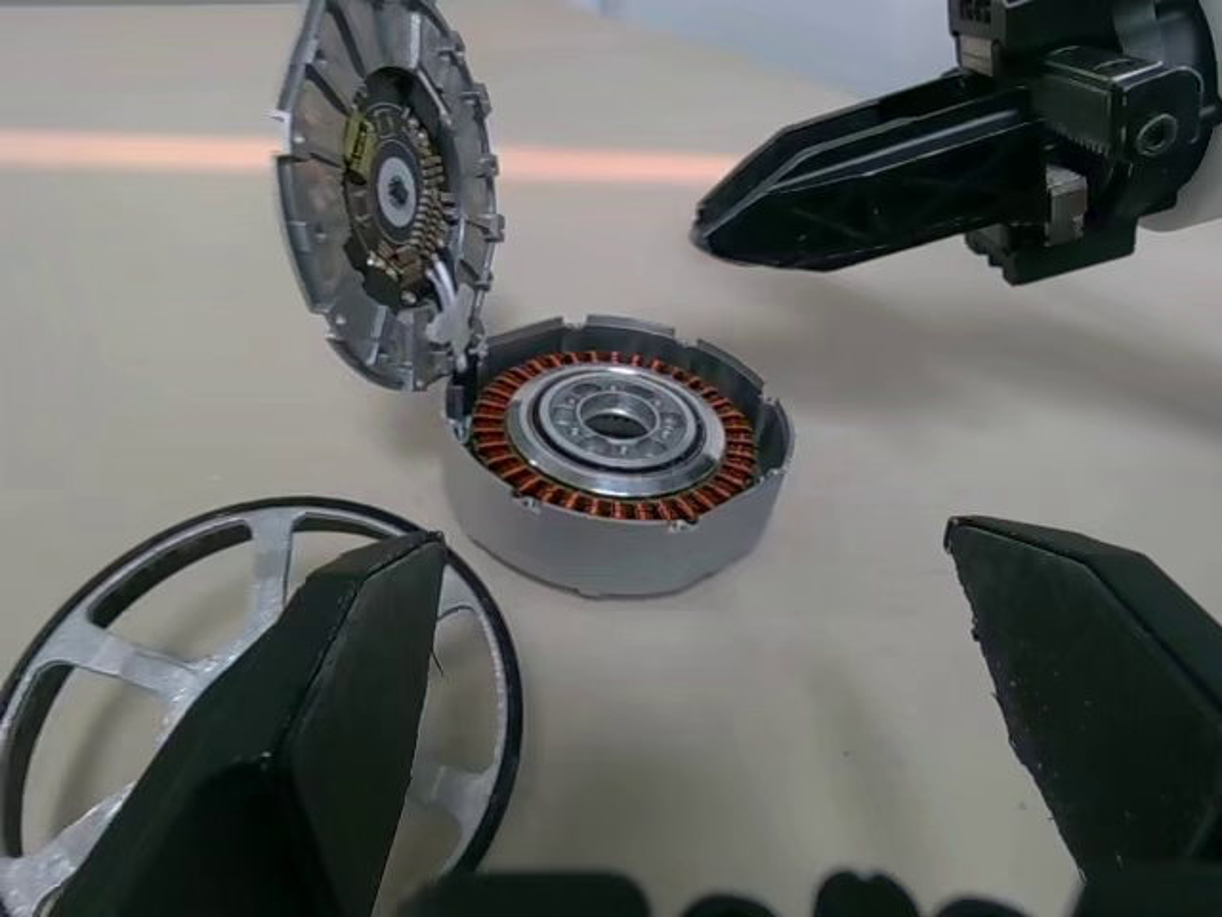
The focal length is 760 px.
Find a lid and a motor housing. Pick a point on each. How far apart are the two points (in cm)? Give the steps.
Lid: at (382, 182), depth ≈ 15.7 cm
Motor housing: at (611, 547), depth ≈ 16.8 cm
Difference across the image ≈ 9.1 cm
Depth difference = 16.8 − 15.7 = 1.1 cm
Distance = √(difference across the image² + depth difference²) = √(9.1² + 1.1²) = 9.2 cm
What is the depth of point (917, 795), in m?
0.15
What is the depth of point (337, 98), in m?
0.13
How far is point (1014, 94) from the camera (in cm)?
15.4
